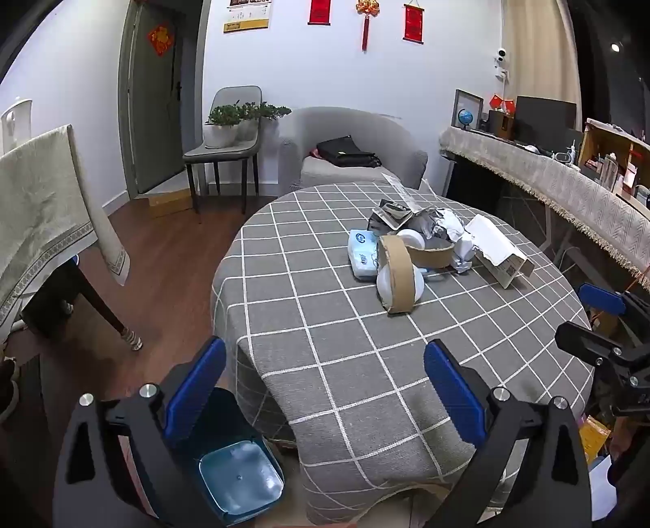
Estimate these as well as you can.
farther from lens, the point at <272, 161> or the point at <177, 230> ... The point at <272, 161>
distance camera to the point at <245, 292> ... 19.7 centimeters
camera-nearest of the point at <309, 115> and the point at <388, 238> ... The point at <388, 238>
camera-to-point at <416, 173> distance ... 105.5 centimeters
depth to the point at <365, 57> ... 117.5 centimeters
